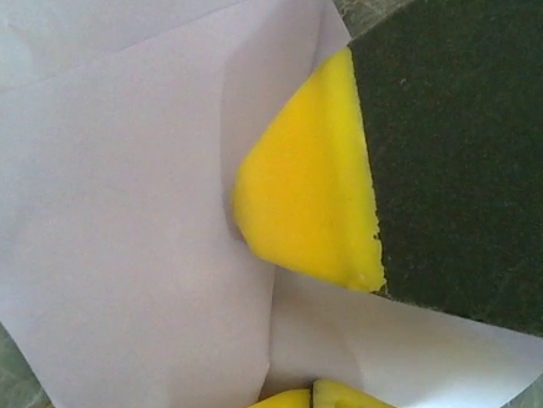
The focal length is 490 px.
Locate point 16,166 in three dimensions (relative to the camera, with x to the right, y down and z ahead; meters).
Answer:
(-0.046, -0.007, 0.093)

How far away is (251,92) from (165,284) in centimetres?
4.6

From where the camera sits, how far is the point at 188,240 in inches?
3.79

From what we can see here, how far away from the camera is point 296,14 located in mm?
120

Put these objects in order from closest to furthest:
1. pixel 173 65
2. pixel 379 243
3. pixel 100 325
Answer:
pixel 379 243
pixel 100 325
pixel 173 65

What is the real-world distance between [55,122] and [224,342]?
0.05 m

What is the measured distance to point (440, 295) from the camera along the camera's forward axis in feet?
0.20

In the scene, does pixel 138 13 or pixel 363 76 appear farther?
pixel 138 13

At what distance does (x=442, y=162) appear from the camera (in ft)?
0.19

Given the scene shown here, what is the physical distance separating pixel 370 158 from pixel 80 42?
2.77 inches

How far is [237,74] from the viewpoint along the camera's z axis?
0.11 metres

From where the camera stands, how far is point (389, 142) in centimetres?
6.4

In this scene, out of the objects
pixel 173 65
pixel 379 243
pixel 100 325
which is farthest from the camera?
pixel 173 65

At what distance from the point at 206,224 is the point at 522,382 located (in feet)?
0.27

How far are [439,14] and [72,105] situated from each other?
0.235 feet

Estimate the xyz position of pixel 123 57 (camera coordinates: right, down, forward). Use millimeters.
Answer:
(-31, -30, 106)

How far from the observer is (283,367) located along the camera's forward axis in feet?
0.31

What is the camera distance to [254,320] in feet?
0.32

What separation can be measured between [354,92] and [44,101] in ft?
0.21

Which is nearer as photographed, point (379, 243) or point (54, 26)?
point (379, 243)

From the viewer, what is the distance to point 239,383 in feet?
0.30

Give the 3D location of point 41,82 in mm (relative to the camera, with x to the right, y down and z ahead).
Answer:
(-44, -23, 99)

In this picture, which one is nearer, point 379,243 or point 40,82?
point 379,243
